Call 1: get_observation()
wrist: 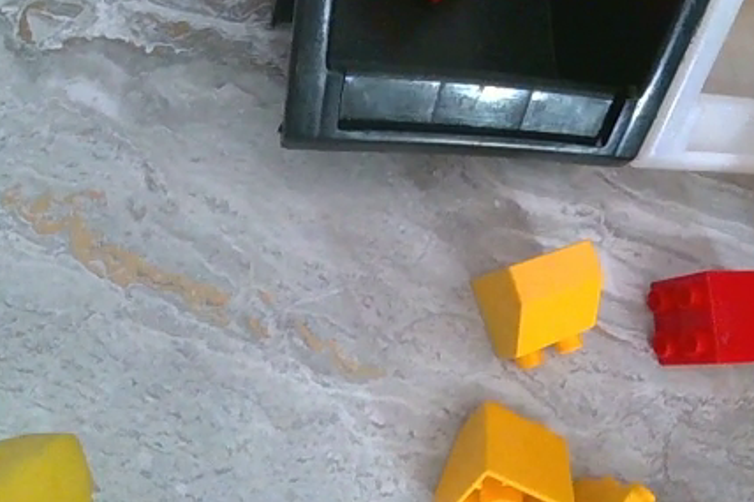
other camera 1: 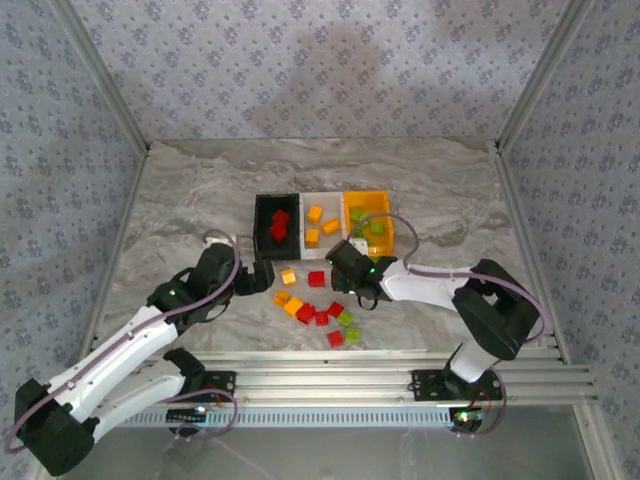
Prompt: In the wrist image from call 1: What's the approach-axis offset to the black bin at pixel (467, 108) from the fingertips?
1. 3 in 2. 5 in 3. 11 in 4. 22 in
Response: 2

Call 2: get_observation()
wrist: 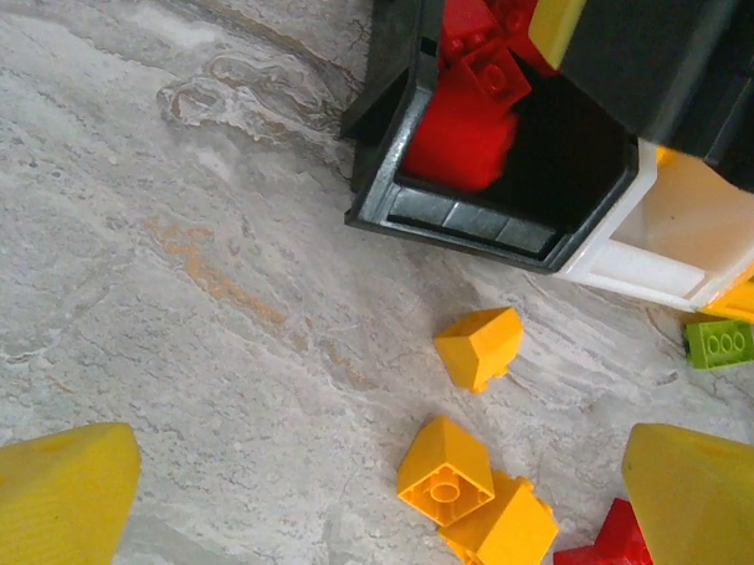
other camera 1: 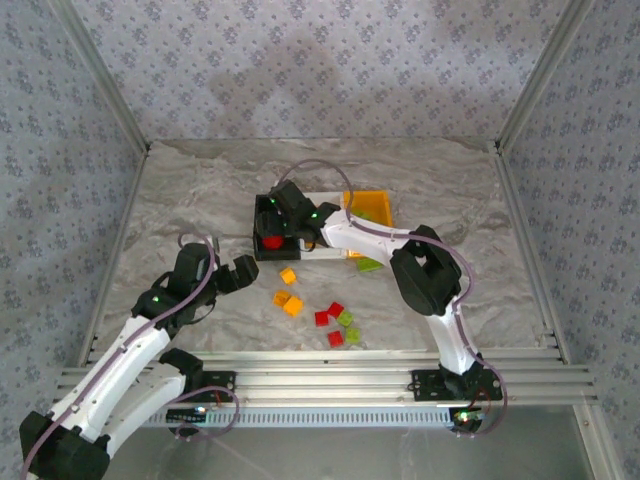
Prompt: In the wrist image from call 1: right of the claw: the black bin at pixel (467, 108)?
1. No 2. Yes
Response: 2

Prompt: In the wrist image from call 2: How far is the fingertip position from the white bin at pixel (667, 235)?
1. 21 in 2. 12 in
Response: 2

